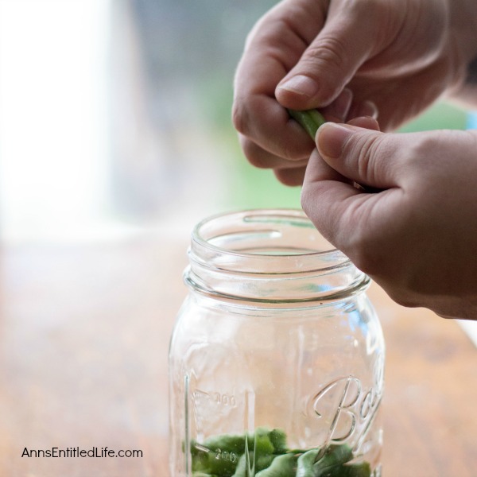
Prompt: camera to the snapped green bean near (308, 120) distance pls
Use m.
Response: roughly 0.502m

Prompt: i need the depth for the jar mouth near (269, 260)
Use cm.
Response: roughly 46.4cm

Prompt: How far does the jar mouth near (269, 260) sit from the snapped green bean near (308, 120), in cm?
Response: roughly 7.8cm

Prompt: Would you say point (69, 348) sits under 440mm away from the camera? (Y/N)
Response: N

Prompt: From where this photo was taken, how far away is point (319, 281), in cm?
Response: roughly 47.1cm

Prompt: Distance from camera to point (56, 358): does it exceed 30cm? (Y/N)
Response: Y

